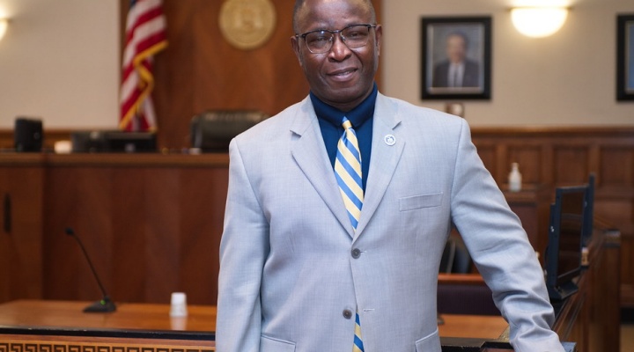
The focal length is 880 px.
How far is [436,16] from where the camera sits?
8641mm

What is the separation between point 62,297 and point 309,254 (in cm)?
487

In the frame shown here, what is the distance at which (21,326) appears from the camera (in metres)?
3.06

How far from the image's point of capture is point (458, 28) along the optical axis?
8586 millimetres

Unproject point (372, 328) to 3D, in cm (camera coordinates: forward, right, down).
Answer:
(189, 12, 33)

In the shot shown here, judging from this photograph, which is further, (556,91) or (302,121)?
(556,91)

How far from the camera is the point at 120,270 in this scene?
6.29m

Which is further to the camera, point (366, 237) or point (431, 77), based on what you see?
point (431, 77)

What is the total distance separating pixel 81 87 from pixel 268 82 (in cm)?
209

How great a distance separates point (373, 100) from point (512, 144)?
6765 mm

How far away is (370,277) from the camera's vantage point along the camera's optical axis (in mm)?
1889

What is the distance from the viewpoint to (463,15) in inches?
338

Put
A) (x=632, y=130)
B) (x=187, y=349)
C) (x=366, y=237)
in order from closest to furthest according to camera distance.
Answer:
(x=366, y=237) < (x=187, y=349) < (x=632, y=130)

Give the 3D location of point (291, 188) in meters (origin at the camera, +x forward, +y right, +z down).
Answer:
(1.94, -0.06, 0.03)

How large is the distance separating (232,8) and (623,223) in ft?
14.5

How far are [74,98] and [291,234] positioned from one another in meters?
8.01

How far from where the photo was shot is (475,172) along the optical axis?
6.48 ft

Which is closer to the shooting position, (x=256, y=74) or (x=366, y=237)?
(x=366, y=237)

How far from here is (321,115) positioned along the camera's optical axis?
2.03 metres

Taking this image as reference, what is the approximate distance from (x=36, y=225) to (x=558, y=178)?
493 cm

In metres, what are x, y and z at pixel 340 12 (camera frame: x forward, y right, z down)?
(1.91, 0.05, -0.36)

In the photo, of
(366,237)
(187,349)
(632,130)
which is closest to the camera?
(366,237)

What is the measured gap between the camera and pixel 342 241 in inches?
74.4
